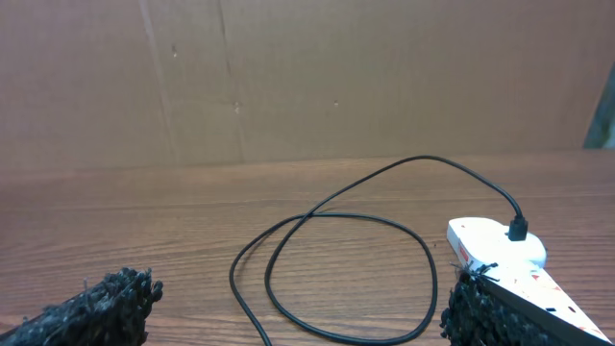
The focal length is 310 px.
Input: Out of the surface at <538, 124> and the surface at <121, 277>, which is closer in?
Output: the surface at <121, 277>
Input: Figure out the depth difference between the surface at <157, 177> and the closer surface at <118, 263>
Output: approximately 0.227 m
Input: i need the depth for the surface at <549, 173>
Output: approximately 0.520 m
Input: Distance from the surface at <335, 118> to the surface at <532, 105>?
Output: approximately 0.362 m
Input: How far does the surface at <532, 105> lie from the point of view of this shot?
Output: approximately 0.569 m
